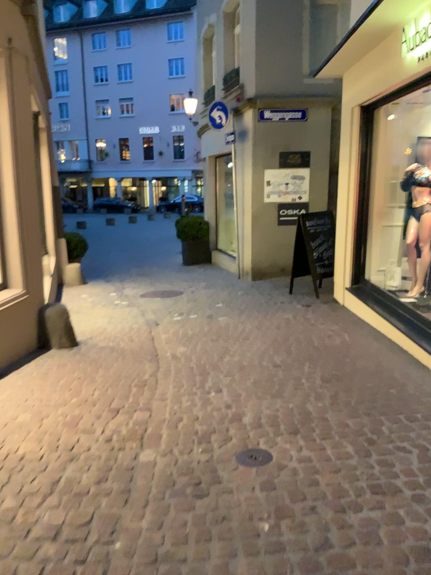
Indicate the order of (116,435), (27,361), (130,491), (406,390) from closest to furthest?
(130,491) < (116,435) < (406,390) < (27,361)

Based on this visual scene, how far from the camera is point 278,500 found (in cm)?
223

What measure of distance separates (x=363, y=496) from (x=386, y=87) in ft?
12.4

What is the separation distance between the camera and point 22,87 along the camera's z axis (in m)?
4.47

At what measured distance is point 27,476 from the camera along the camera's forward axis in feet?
8.10

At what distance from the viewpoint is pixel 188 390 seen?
12.0 feet

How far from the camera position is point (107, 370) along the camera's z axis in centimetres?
414

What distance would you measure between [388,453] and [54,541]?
1.73 m

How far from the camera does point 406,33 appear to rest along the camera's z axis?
395cm

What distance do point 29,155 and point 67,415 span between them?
8.55ft

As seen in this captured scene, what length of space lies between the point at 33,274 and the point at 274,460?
10.1 feet

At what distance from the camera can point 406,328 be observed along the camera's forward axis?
4.69 meters

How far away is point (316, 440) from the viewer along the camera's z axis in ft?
9.18

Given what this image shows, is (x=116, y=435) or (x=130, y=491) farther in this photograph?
(x=116, y=435)

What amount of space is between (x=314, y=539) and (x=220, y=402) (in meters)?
1.54

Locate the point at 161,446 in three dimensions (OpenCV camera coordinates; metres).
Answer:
(-0.31, 0.97, 2.81)

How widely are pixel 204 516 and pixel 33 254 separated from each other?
3.30 m

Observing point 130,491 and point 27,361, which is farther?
point 27,361

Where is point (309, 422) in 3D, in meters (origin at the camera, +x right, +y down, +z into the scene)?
(0.60, 0.89, 3.04)

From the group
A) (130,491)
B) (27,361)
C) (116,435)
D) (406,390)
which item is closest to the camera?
(130,491)

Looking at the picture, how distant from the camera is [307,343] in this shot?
471 centimetres

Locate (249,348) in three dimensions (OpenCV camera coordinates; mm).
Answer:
(334, 646, 4637)
